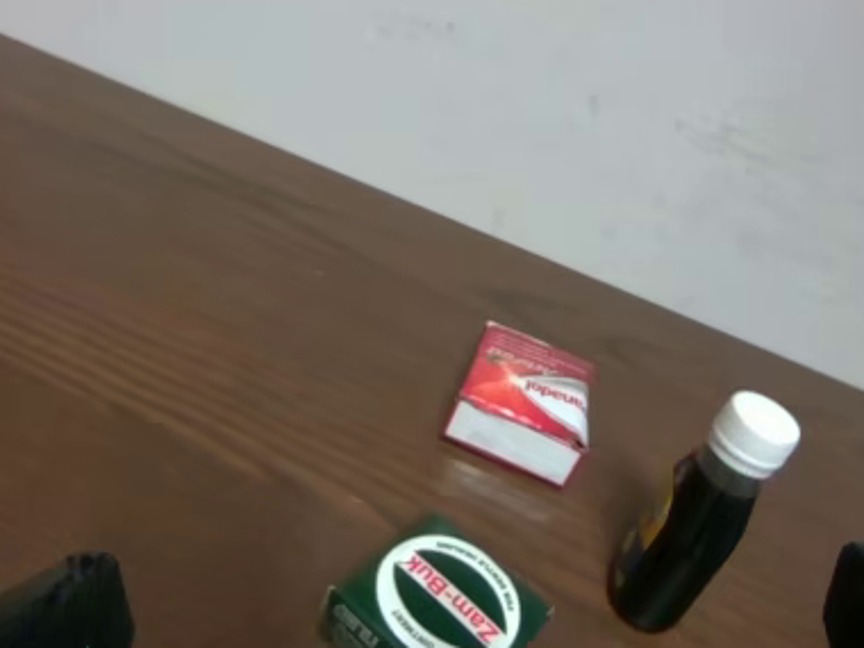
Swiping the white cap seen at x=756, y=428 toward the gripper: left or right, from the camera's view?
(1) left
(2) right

1

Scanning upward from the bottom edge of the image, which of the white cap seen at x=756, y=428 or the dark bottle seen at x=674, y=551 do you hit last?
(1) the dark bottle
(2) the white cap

2

